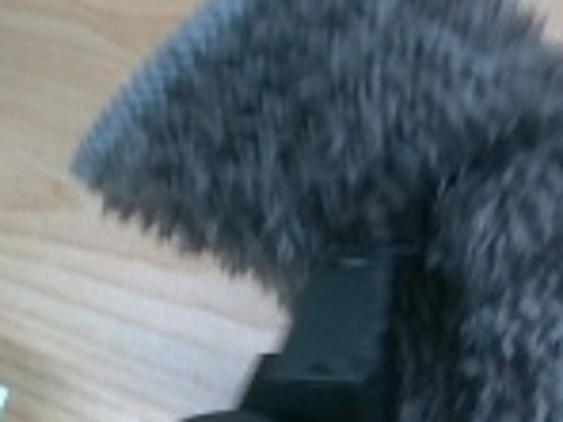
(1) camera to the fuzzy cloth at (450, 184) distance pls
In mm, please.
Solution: 104 mm
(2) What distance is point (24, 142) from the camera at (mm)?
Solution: 222 mm
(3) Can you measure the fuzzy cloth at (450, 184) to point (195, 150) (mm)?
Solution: 33 mm
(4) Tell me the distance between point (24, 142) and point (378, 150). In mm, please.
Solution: 140 mm
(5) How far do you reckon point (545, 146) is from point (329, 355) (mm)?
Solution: 44 mm
